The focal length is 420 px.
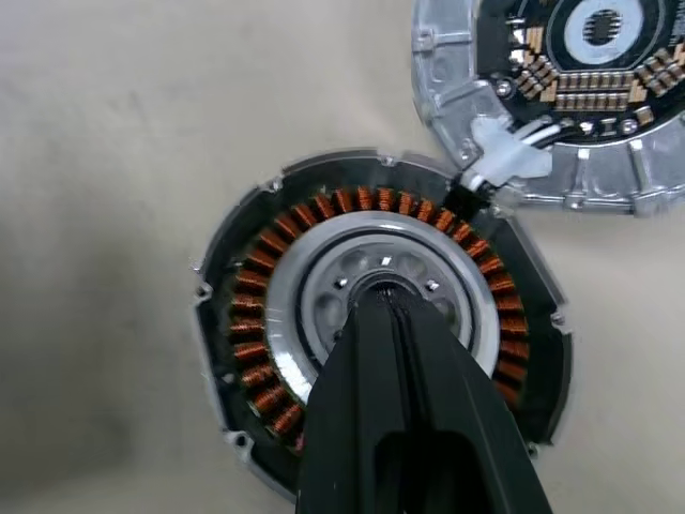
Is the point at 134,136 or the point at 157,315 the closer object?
the point at 157,315

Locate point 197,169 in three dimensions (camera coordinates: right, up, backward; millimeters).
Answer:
(-48, 30, -141)

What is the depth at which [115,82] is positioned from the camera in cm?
15.2

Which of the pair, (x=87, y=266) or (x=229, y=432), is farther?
(x=87, y=266)

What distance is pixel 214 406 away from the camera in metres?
0.087

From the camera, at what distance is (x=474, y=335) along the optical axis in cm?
10.7

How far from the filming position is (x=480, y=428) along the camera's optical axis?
0.058 metres

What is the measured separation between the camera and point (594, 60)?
0.345 ft

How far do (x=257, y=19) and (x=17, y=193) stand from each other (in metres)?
0.115

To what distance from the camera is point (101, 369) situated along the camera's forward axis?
0.364 ft

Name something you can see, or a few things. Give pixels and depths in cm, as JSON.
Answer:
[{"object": "lid", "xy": [558, 96], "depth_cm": 11.0}]

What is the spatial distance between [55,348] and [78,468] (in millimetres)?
31

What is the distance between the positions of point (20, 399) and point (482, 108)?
142 millimetres

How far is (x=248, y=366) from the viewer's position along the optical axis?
9.7 centimetres

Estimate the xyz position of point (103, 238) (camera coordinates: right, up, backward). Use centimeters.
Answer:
(-7.1, 0.6, -12.6)

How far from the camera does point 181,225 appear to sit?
13.2 centimetres

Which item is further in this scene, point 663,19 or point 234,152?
point 234,152
